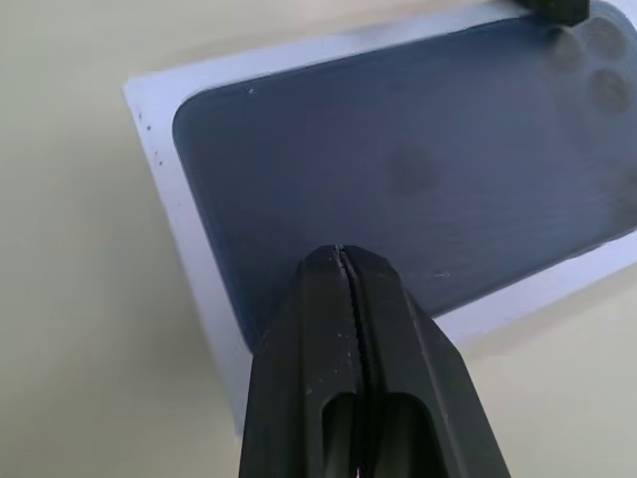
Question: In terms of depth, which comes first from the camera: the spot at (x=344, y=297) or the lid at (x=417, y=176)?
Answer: The spot at (x=344, y=297)

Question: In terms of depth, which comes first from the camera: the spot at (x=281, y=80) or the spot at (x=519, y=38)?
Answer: The spot at (x=281, y=80)

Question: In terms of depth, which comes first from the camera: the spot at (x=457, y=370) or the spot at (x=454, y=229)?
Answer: The spot at (x=457, y=370)

